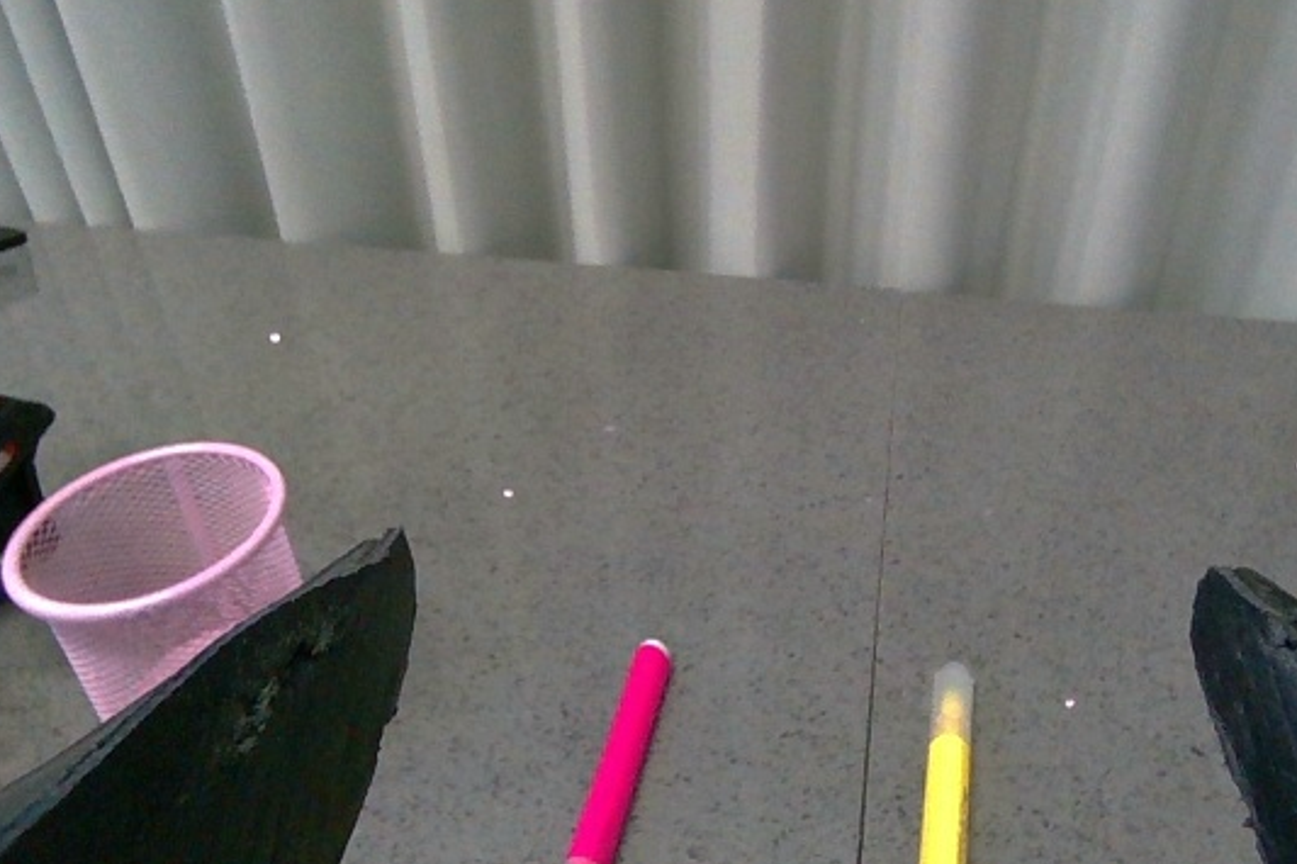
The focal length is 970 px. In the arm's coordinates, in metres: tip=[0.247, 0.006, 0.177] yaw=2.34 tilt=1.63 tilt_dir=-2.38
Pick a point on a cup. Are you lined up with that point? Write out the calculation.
Cup: pixel (144, 563)
Going straight down, the gripper lands: below the image
Gap right in the image: about -0.241 m
Gap up in the image: about 0.222 m
Image right, in the arm's axes = (cos(yaw), sin(yaw)) = (cos(2.34), sin(2.34)) = (-0.696, 0.718)
Image up, in the arm's axes = (-sin(yaw), cos(yaw)) = (-0.718, -0.696)
Move = gap right * image right + gap up * image up = -0.241 * (-0.696, 0.718) + 0.222 * (-0.718, -0.696) = (0.008, -0.328) m
Target = tip + move = (0.247, 0.006) + (0.008, -0.328) = (0.255, -0.322) m
Distance to move = sqrt(0.008^2 + (-0.328)^2) = 0.328 m
Lined up (within 0.02 m)? 0.328 >= 0.02, so no
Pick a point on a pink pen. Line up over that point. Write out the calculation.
Pink pen: pixel (611, 760)
Going straight down, the gripper lands: below the image
Gap right in the image: about -0.057 m
Gap up in the image: about 0.171 m
Image right, in the arm's axes = (cos(yaw), sin(yaw)) = (cos(2.34), sin(2.34)) = (-0.696, 0.718)
Image up, in the arm's axes = (-sin(yaw), cos(yaw)) = (-0.718, -0.696)
Move = gap right * image right + gap up * image up = -0.057 * (-0.696, 0.718) + 0.171 * (-0.718, -0.696) = (-0.083, -0.160) m
Target = tip + move = (0.247, 0.006) + (-0.083, -0.160) = (0.164, -0.154) m
Distance to move = sqrt((-0.083)^2 + (-0.160)^2) = 0.180 m
Lined up before moving (within 0.02 m)? 0.180 >= 0.02, so no
